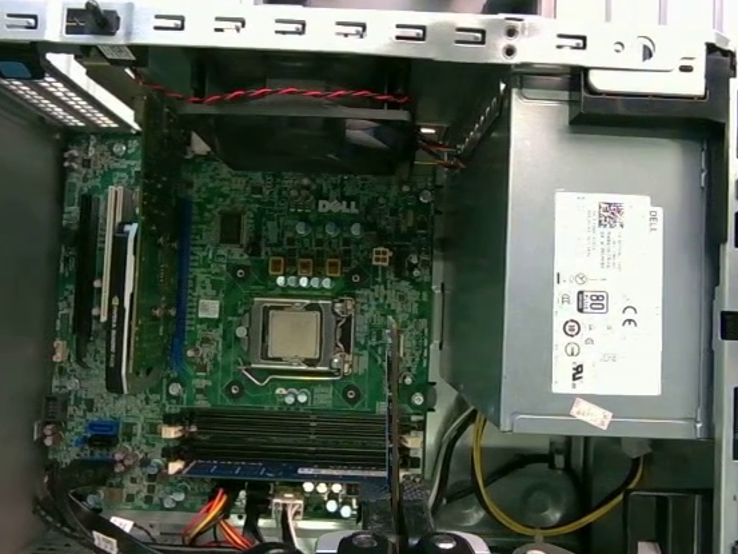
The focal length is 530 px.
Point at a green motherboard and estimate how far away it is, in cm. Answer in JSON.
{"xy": [275, 277], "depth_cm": 34.4}
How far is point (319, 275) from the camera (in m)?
0.344
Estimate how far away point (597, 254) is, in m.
0.205
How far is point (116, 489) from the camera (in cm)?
33.6
